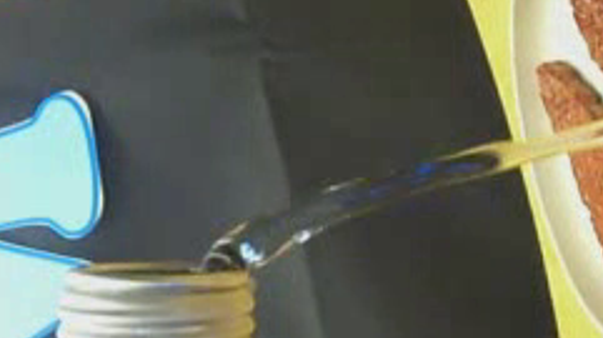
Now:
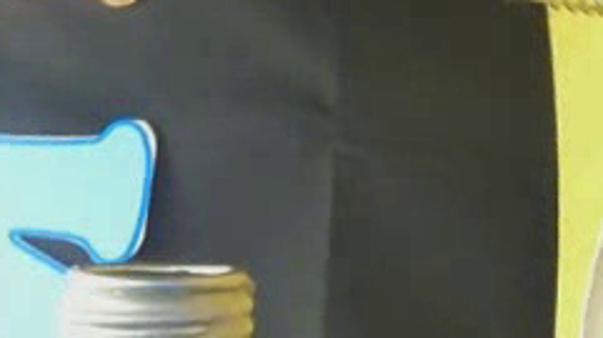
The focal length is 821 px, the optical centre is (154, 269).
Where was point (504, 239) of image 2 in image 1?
[450, 106]
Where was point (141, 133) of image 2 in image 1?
[72, 103]
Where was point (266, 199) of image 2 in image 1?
[207, 125]
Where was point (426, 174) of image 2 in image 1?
[352, 65]
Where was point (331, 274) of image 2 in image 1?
[293, 186]
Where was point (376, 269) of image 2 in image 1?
[335, 169]
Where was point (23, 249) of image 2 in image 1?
out of view
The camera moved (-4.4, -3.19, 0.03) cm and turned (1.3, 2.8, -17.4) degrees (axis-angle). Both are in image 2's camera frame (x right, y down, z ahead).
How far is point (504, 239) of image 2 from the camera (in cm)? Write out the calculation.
Match in image 1: (450, 106)
Lens distortion: too large to triangulate
Depth ~ 58.8 cm
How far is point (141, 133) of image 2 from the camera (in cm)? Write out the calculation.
Match in image 1: (72, 103)
Lens distortion: too large to triangulate
Depth ~ 67.3 cm
